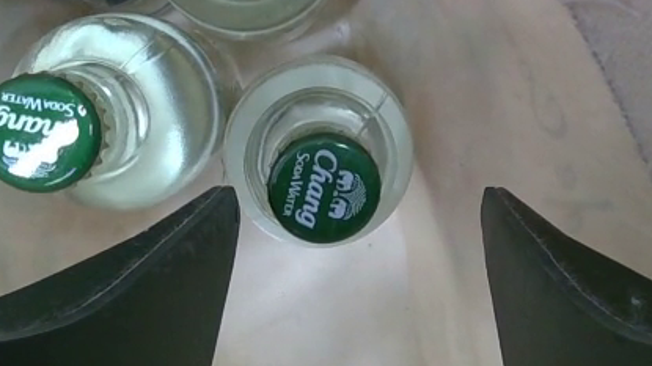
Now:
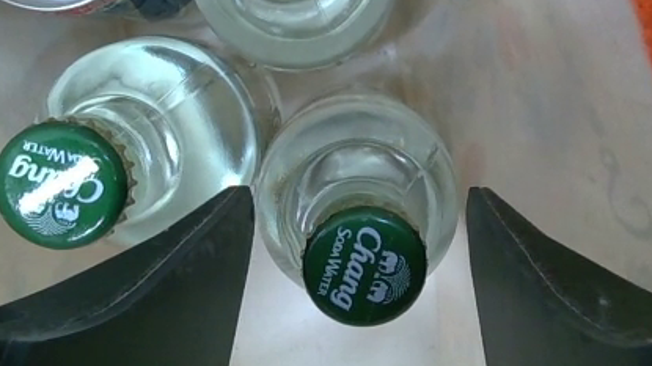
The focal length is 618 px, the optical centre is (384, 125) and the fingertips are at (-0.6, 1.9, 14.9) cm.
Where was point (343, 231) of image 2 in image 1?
[302, 155]
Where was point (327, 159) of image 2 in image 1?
[286, 111]
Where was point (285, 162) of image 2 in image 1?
[247, 117]
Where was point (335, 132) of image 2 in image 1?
[292, 85]
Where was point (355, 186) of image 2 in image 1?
[312, 124]
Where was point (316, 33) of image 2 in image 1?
out of view
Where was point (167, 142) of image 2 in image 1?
[134, 99]
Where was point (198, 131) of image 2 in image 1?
[162, 93]
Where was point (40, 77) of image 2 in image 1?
[6, 59]
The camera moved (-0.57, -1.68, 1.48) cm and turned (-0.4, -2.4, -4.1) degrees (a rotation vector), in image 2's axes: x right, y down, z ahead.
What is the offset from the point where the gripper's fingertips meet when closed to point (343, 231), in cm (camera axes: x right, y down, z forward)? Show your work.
In image 1: (302, 155)
Lens distortion: small
Without the rotation = (302, 155) rotated by (0.4, 2.4, 4.1) degrees = (326, 146)
Disparity in y = 146 - 231 = -85 px
Pixels from centre = 146 - 125 = 21 px
Depth = (focal length · move down - pixels from centre · move ahead) / disparity = (618 · (-1.68) - 21 · 1.48) / (-85) = (-1038.24 - 31.08) / (-85) = -1069.32 / (-85) = 12.6 cm
Right of the camera = (x - centre x) · depth / focal length = (343 - 384) · 12.6 / 618 = -0.8 cm
Down from the camera = (y - centre y) · depth / focal length = (231 - 125) · 12.6 / 618 = 2.2 cm
From the fingertips = (right, down, depth) - fingertips = (-0.8, 2.2, 12.6) - (-0.6, 1.9, 14.9) = (-0.2, 0.3, -2.3) cm
Between the fingers? maybe
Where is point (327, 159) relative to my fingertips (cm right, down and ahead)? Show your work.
In image 1: (286, 111)
Lens distortion: small
Without the rotation = (286, 111) rotated by (0.4, 2.4, 4.1) degrees = (314, 101)
Disparity in y = 101 - 159 = -58 px
Pixels from centre = 101 - 125 = -24 px
Depth = (focal length · move down - pixels from centre · move ahead) / disparity = (618 · (-1.68) - (-24) · 1.48) / (-58) = (-1038.24 - (-35.52)) / (-58) = -1002.72 / (-58) = 17.3 cm
Right of the camera = (x - centre x) · depth / focal length = (327 - 384) · 17.3 / 618 = -1.6 cm
Down from the camera = (y - centre y) · depth / focal length = (159 - 125) · 17.3 / 618 = 1.0 cm
From the fingertips = (right, down, depth) - fingertips = (-1.6, 1.0, 17.3) - (-0.6, 1.9, 14.9) = (-1.0, -0.9, 2.4) cm
Between the fingers? no
